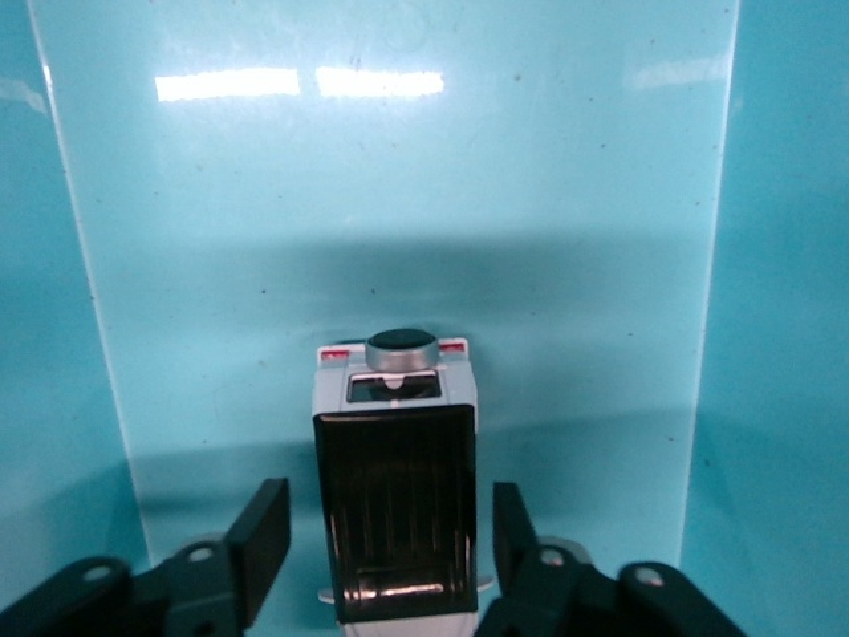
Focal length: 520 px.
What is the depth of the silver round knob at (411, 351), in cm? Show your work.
Real span ≈ 2.2 cm
Endpoints: (365, 351), (438, 351)
Span in pixels = 438 - 365 = 73 px
Distance = focal length * real span / span in pixels = 520 * 2.2 / 73 = 15.7 cm
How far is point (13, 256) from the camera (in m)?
0.14
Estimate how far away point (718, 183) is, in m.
0.18
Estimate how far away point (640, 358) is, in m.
0.20
